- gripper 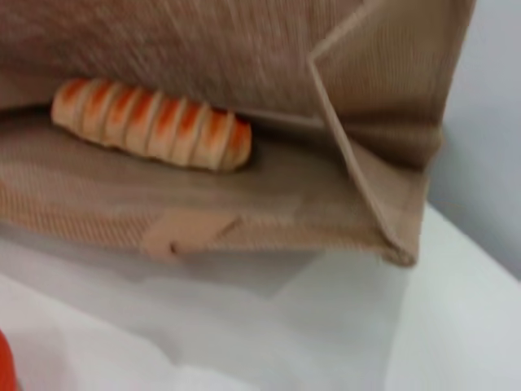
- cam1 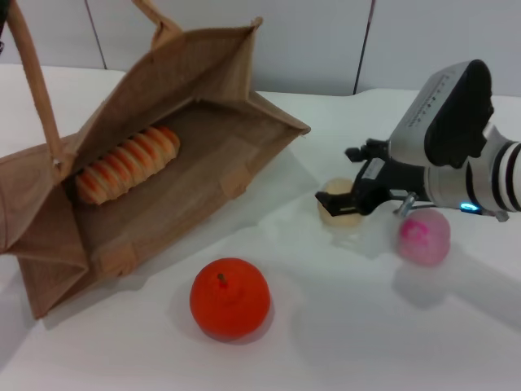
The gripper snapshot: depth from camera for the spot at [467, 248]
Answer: 33.6 cm
